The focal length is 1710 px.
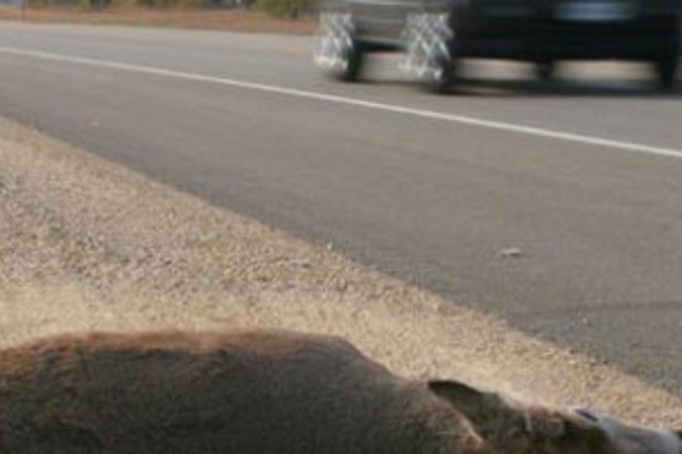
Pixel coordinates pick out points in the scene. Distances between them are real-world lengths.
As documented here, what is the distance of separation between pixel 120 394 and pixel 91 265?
11.4ft

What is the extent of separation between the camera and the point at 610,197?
939cm

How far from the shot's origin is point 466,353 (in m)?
5.85

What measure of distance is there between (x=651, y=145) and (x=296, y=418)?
316 inches

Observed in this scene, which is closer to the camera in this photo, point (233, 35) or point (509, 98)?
point (509, 98)

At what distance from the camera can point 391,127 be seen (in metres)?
13.6

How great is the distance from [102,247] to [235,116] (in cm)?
744

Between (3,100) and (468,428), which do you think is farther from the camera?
(3,100)

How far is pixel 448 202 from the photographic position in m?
9.44

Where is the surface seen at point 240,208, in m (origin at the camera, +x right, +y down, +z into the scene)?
(-0.56, -0.10, 9.44)

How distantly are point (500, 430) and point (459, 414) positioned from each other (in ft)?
0.44

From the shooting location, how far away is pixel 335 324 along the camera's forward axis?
628 centimetres

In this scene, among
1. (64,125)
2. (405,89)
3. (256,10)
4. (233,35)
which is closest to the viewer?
(64,125)

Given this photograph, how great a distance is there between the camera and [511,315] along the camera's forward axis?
21.2 feet

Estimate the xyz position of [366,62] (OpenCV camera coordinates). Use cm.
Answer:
(30, -192, 1993)

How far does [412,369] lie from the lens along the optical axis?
561 cm

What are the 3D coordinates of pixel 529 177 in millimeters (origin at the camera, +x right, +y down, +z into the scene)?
(1130, -298, 10351)

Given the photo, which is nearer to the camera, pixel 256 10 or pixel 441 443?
pixel 441 443

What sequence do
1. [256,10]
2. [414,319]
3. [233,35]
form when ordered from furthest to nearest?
[256,10], [233,35], [414,319]

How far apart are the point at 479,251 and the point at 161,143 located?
5.76 metres

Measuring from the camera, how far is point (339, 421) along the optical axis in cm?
435

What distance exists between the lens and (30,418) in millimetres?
3948

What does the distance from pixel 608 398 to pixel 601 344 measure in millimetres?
715
